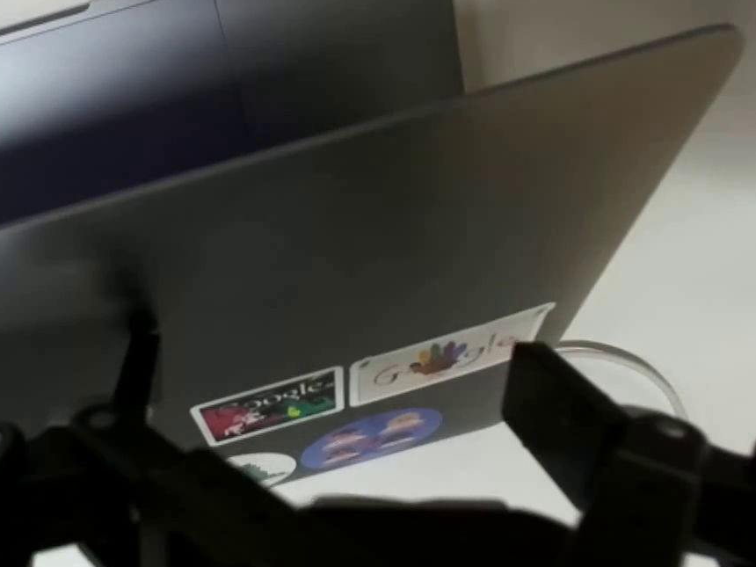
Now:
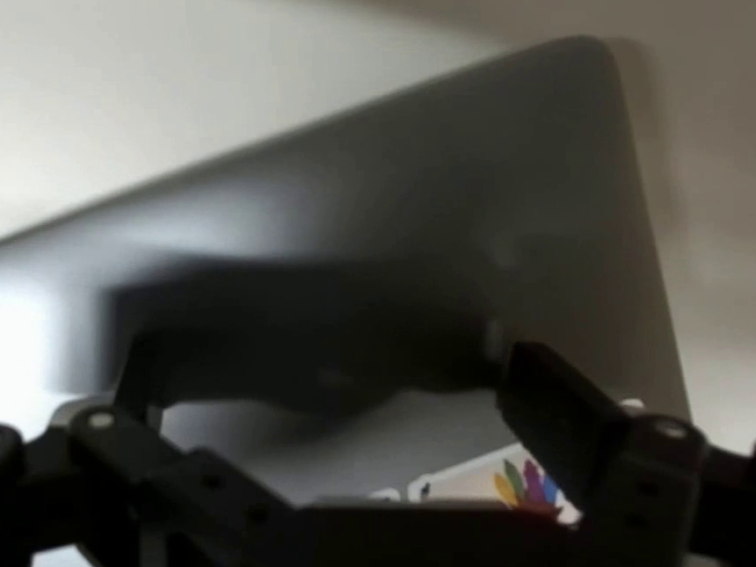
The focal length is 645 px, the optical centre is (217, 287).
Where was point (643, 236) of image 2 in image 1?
[457, 59]
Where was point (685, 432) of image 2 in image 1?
on the gripper
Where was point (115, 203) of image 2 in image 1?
[103, 2]
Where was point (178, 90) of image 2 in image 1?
out of view
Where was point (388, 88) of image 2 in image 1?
out of view
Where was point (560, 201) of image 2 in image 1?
[404, 29]
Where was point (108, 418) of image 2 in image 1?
on the gripper
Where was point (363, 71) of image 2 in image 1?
out of view
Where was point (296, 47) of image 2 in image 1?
out of view
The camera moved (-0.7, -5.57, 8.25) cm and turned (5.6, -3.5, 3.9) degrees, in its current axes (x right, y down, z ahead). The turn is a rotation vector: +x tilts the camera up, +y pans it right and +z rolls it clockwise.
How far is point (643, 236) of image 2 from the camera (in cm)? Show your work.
In image 1: (457, 59)
Lens distortion: small
Without the rotation = (457, 59) rotated by (-5.6, 3.5, -3.9) degrees = (481, 106)
Disparity in x = 481 - 643 = -162 px
Pixels from centre = 481 - 217 = 264 px
Depth = (focal length * move right - pixels from centre * move ahead) / disparity = (645 * (-0.7) - 264 * 8.25) / (-162) = (-451.5 - 2178) / (-162) = -2629.5 / (-162) = 16.2 cm
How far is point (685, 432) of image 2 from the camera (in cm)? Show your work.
In image 1: it moves with the camera, so can't triangulate
Depth by eye ≈ 11.4 cm
